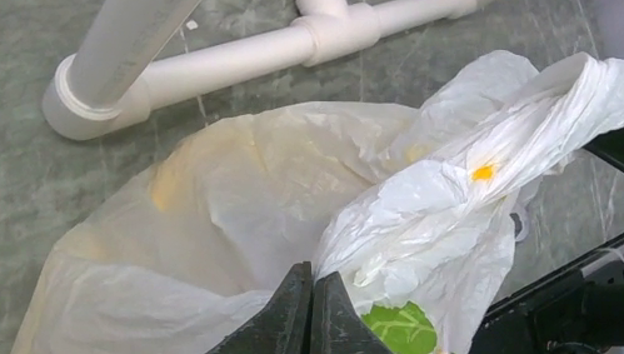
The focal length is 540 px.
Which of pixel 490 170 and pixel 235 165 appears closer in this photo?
pixel 490 170

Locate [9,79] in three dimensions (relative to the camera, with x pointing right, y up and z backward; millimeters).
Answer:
(-155, 50, -287)

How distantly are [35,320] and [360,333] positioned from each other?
214 millimetres

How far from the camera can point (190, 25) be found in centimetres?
35.5

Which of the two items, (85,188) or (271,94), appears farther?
(271,94)

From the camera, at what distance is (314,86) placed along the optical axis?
0.402m

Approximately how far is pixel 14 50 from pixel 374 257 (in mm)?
238

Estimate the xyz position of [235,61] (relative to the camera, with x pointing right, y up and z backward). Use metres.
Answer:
(-0.046, 0.069, -0.337)

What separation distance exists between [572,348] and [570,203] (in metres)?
0.162

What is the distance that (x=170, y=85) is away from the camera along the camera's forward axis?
12.10 inches

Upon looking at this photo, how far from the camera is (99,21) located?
0.208 metres

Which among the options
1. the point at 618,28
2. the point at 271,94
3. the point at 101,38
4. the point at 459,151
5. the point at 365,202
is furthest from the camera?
the point at 618,28

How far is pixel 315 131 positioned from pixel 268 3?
16.8 cm

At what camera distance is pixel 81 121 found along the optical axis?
0.861 ft

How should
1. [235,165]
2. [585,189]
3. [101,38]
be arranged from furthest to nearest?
[585,189] > [235,165] > [101,38]

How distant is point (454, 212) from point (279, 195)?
0.095 meters

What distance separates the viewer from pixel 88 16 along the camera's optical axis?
31.9 cm

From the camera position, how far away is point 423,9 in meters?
0.457

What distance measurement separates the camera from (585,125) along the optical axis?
7.68 inches

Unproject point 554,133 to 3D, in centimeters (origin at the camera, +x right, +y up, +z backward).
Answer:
(8.6, 1.6, -18.9)

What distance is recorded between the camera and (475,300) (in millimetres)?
191

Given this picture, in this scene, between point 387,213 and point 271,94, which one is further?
point 271,94

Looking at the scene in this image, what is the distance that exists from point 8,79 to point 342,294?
0.246 metres
